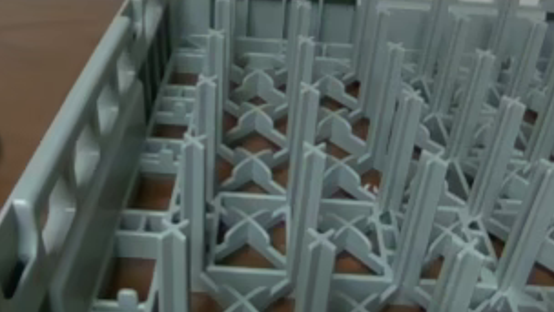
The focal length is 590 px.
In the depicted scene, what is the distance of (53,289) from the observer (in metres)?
0.228

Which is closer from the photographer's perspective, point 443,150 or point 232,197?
point 232,197

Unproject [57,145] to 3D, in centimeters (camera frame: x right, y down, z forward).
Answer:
(-8.5, -0.4, 22.9)

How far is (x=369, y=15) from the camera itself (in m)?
0.459

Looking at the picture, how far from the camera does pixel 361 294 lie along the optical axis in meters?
0.304

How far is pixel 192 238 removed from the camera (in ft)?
0.973

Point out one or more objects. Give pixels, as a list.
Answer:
- rack (421, 126)

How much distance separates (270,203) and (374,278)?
0.074 metres

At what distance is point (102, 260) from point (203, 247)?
49mm

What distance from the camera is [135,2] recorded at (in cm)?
35.1

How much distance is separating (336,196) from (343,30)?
0.169 m

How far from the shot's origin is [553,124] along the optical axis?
0.363m

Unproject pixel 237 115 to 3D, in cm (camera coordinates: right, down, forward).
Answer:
(-2.8, -2.9, 42.5)

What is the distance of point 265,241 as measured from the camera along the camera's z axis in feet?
1.050

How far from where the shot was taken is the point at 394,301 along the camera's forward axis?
0.307m

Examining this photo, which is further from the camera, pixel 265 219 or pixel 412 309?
pixel 265 219

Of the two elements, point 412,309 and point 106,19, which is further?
point 106,19

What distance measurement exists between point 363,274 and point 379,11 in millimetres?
211
